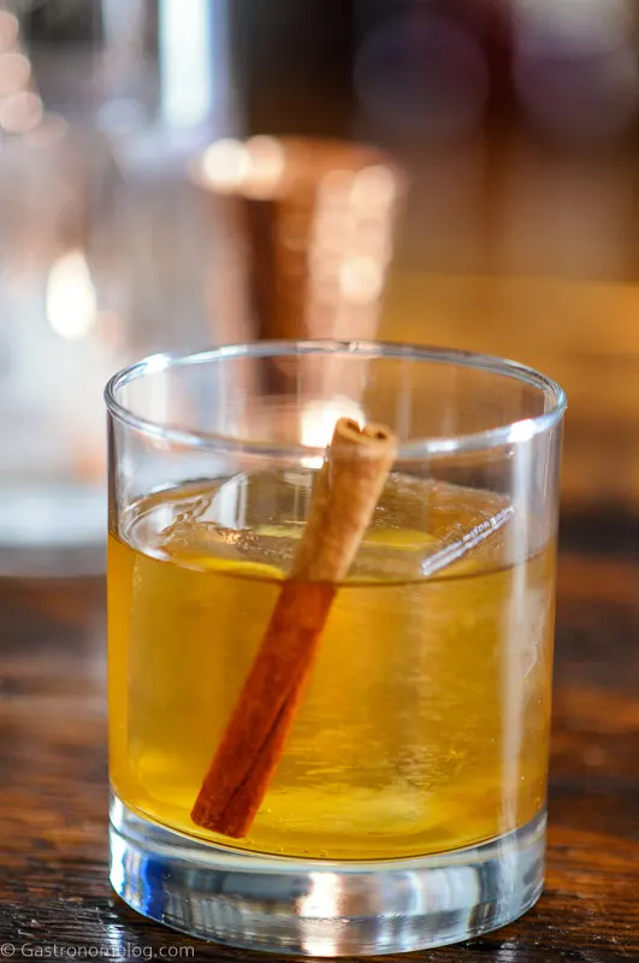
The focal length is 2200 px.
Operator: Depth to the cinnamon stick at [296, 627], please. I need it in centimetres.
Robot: 37.9 centimetres or so.
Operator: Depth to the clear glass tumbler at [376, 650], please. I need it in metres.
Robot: It's about 0.379 metres away.
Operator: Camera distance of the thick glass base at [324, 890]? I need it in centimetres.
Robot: Estimated at 38.5 centimetres.
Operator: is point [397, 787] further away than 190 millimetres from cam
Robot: yes
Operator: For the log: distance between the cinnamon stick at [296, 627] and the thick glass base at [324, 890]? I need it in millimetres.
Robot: Estimated: 47 millimetres.
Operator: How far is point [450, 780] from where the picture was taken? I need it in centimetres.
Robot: That's 38.9 centimetres.
